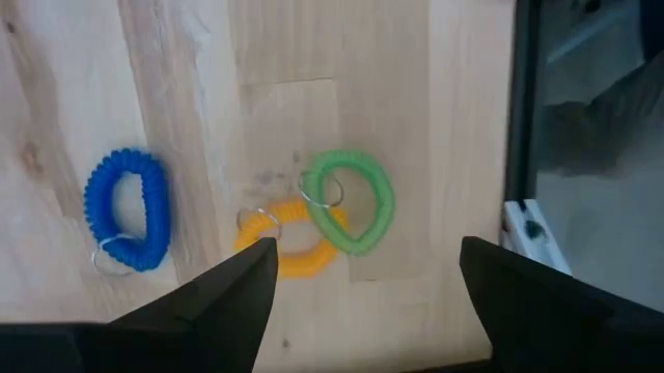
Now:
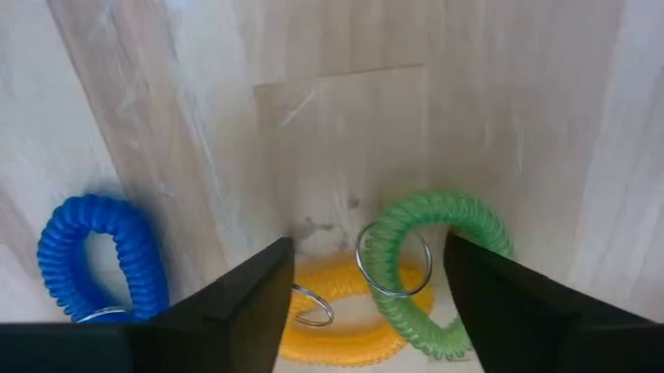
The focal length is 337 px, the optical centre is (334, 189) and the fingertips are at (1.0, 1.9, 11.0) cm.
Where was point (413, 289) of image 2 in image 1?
[331, 204]
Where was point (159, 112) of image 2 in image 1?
[180, 99]
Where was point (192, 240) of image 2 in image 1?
[191, 183]
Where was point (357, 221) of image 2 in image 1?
[298, 170]
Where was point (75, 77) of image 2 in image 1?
[131, 73]
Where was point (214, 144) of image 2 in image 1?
[212, 120]
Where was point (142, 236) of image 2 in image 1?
[158, 179]
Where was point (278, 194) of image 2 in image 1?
[250, 153]
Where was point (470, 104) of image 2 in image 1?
[361, 100]
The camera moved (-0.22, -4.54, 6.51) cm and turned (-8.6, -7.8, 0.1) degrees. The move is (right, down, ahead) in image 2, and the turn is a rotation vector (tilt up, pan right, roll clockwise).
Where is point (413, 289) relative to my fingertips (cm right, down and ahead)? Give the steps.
Match in image 1: (331, 204)
Lens distortion: small
Without the rotation = (331, 204) rotated by (8.6, 7.8, -0.1) degrees = (377, 153)
Parallax in y = 153 - 289 = -136 px
Pixels from centre = 153 - 189 = -36 px
Depth = (focal length × move down - pixels from centre × move ahead) / parallax = (337 × (-4.54) - (-36) × 6.51) / (-136) = (-1529.98 - (-234.36)) / (-136) = -1295.62 / (-136) = 9.5 cm
Right of the camera = (x - centre x) × depth / focal length = (413 - 334) × 9.5 / 337 = 2.2 cm
Down from the camera = (y - centre y) × depth / focal length = (289 - 189) × 9.5 / 337 = 2.8 cm
Offset = (right, down, depth) - fingertips = (2.2, 2.8, 9.5) - (1.0, 1.9, 11.0) = (1.2, 0.9, -1.5) cm
Is that point where the fingertips would close? yes
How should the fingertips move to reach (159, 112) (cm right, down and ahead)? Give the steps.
Match in image 1: (180, 99)
Lens distortion: small
Without the rotation = (180, 99) rotated by (8.6, 7.8, -0.1) degrees = (226, 49)
Parallax in x = 226 - 159 = 67 px
Pixels from centre = 226 - 334 = -108 px
Depth = (focal length × move right - pixels from centre × move ahead) / parallax = (337 × (-0.22) - (-108) × 6.51) / 67 = (-74.14 - (-703.08)) / 67 = 628.94 / 67 = 9.4 cm
Right of the camera = (x - centre x) × depth / focal length = (159 - 334) × 9.4 / 337 = -4.9 cm
Down from the camera = (y - centre y) × depth / focal length = (112 - 189) × 9.4 / 337 = -2.1 cm
Offset = (right, down, depth) - fingertips = (-4.9, -2.1, 9.4) - (1.0, 1.9, 11.0) = (-5.9, -4.0, -1.6) cm
Is that point where the fingertips would close? no
